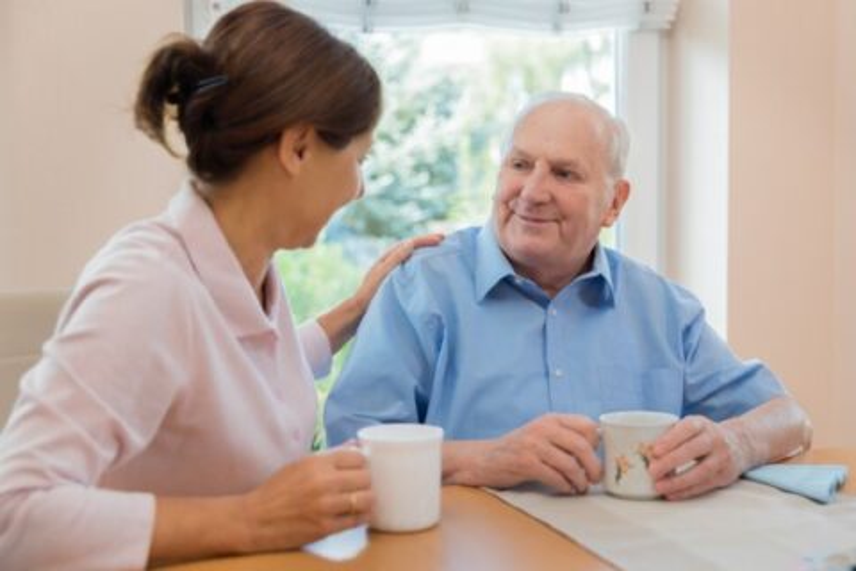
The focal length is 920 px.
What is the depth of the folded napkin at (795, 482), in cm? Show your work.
Edges: (742, 476), (846, 479)
Actual span: about 13.3 cm
Span in pixels = sqrt((846 - 742)^2 + (479 - 476)^2) = 104 px
Depth = focal length * actual span / span in pixels = 920 * 13.3 / 104 = 117.7 cm
